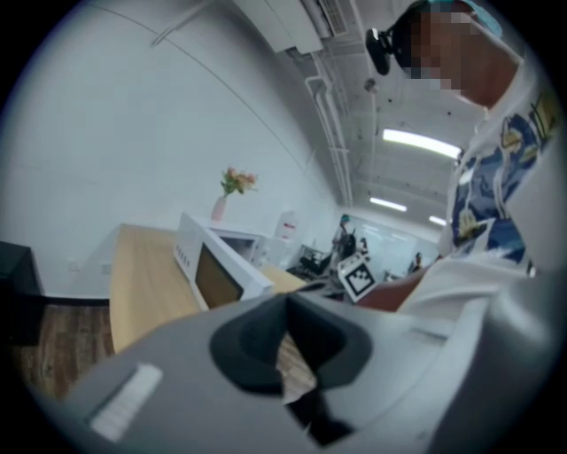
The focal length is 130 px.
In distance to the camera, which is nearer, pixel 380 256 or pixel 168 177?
pixel 168 177

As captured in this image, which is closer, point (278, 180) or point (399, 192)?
point (278, 180)

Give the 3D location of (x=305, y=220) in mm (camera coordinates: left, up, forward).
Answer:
(-472, 150, 3028)

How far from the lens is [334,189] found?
165.25 inches

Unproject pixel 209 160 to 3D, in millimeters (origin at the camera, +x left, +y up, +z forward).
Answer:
(660, 581, 1016)

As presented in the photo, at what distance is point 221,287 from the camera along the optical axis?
0.295 m

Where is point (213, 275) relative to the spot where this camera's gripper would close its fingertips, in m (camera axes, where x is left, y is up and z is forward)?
(0.203, -0.079, 0.217)

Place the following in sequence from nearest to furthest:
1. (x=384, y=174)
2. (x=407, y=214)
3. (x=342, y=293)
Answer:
(x=342, y=293) → (x=384, y=174) → (x=407, y=214)

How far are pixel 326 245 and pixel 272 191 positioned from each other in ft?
13.565

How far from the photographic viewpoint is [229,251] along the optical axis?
0.315m

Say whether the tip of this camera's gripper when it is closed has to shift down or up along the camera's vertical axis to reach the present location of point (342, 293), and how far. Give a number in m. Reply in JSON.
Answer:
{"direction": "down", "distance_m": 0.083}

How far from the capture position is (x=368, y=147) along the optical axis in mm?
2916

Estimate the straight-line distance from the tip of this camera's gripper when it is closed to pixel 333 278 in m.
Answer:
0.226

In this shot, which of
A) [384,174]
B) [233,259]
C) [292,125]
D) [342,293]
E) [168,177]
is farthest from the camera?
[384,174]

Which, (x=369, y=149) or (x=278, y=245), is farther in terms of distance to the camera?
(x=369, y=149)

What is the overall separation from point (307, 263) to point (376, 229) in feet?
11.351

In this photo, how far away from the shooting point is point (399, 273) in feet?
12.415

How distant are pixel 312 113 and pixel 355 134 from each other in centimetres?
141.3

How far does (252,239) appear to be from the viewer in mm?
722

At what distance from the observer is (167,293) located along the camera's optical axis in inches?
13.76

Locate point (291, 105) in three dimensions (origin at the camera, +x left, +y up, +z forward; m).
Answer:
(-0.107, 1.790, 1.558)

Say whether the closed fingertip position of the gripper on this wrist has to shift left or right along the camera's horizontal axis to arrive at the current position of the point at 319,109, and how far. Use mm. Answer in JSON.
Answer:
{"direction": "right", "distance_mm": 482}

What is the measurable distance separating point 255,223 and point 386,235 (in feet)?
16.099

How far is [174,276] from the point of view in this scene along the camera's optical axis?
45.1cm

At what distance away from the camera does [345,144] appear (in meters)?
2.265

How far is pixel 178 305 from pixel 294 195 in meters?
2.242

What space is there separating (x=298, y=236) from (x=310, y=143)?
1.939 m
